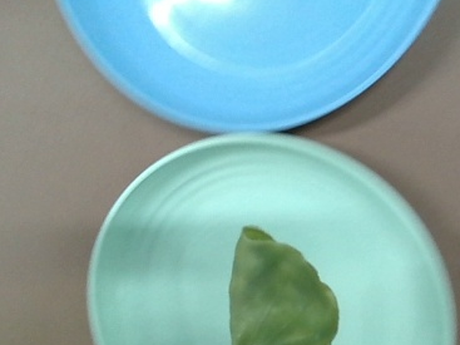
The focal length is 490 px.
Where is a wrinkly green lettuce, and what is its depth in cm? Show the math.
Pixel: (285, 314)
Opposite edges: (230, 328), (337, 324)
Size in pixels = √((337 − 230)² + (328 − 324)²) = 107 px
Real size ≈ 3.2 cm
Distance = focal length × real size / size in pixels = 490 × 3.2 / 107 = 14.7 cm
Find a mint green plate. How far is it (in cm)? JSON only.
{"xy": [163, 255], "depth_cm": 27.9}
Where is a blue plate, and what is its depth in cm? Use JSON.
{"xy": [243, 25], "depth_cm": 24.8}
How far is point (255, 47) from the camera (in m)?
0.249
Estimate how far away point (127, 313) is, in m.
0.283
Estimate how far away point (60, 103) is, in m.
0.284
